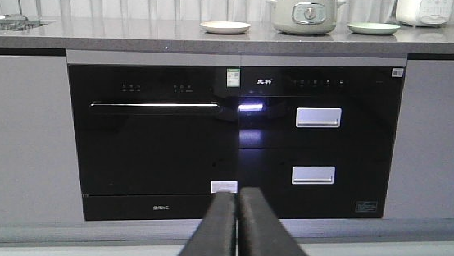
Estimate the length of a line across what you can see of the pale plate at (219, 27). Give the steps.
True size ≈ 17.5 cm
Edges: (201, 27), (248, 28)
Size in the image = √((248 - 201)² + (28 - 27)²) = 47 px
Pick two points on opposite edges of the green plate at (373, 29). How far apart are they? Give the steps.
True size ≈ 17.8 cm
Edges: (349, 28), (398, 30)
Size in the image = √((398 - 349)² + (30 - 28)²) = 49 px
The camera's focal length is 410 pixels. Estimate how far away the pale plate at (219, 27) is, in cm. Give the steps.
Distance = focal length · true size / size in the image = 410 · 17.5 / 47 = 152.7 cm
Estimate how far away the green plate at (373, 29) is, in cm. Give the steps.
Distance = focal length · true size / size in the image = 410 · 17.8 / 49 = 148.9 cm
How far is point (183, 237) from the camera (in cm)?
160.0
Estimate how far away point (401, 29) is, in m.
1.698
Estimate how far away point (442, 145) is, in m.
1.585
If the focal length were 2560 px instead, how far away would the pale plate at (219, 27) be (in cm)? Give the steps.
Distance = focal length · true size / size in the image = 2560 · 17.5 / 47 = 953.2 cm
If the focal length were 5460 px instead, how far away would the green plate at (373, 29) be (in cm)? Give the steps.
Distance = focal length · true size / size in the image = 5460 · 17.8 / 49 = 1983.4 cm
